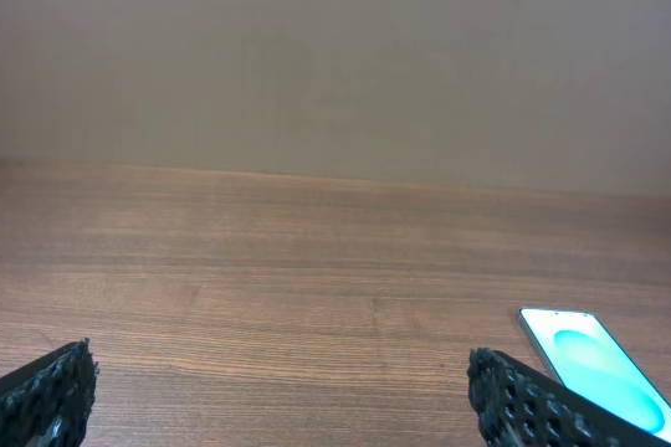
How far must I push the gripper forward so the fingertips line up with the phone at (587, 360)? About 17.0 centimeters
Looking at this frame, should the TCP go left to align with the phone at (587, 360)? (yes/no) No
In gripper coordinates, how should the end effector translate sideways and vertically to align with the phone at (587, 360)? Right: 23.9 centimeters, then down: 16.8 centimeters
